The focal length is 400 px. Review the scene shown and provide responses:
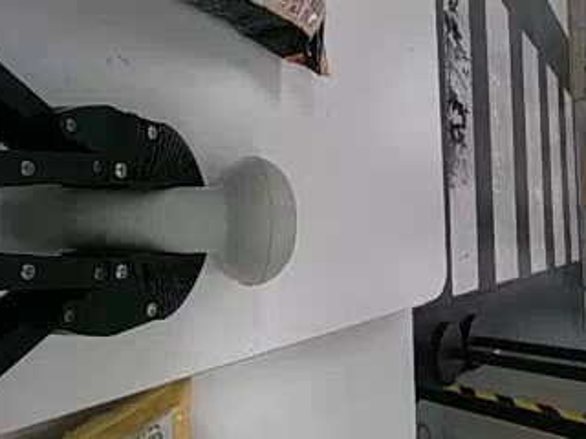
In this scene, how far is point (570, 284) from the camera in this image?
177.28 inches

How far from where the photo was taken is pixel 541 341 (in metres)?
3.485

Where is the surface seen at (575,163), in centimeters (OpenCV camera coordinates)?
(385.4, -76.2, 508.7)

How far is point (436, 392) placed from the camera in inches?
51.61

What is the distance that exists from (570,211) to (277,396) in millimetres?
5577

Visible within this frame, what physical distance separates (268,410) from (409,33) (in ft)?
1.342

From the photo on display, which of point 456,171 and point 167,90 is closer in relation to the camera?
point 167,90

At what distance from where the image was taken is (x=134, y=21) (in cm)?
22.3

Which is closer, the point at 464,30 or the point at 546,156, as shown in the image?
the point at 464,30

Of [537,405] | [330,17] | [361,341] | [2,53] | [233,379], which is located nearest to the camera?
[2,53]

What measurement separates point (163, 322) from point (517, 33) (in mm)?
4151

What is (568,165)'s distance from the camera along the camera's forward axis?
15.539 feet

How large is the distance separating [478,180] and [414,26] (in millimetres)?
2386

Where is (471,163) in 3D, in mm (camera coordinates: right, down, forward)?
(1150, -360, 2470)

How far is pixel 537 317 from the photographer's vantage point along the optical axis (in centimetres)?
344.2

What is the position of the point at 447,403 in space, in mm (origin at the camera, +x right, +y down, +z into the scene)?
(511, 608, 1271)

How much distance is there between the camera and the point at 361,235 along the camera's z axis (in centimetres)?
35.6

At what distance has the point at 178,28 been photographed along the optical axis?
9.46 inches

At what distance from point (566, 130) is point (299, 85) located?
5.758m

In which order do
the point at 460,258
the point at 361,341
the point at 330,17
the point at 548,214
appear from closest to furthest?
the point at 330,17 < the point at 361,341 < the point at 460,258 < the point at 548,214

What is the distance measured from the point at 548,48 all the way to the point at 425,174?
5.049 meters

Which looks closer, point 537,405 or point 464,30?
point 537,405

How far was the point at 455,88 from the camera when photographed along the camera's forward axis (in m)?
2.347
